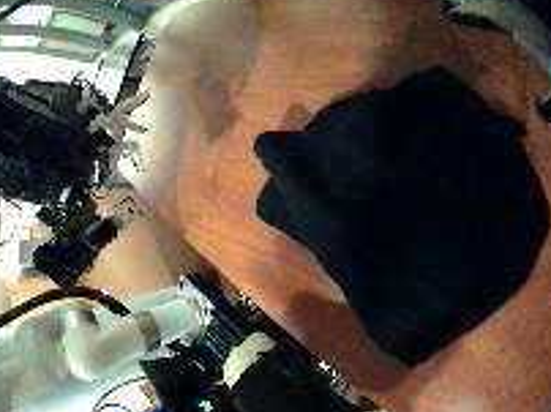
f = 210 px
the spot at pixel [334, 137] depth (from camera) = 217 millimeters
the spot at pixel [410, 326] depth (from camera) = 153 millimeters
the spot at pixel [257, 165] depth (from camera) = 327 millimeters
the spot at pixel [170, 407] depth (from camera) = 263 millimeters
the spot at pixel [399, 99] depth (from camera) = 187 millimeters
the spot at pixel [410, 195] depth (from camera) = 178 millimeters
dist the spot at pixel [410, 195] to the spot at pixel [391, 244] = 48 millimeters
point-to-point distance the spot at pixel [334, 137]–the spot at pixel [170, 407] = 562 millimeters
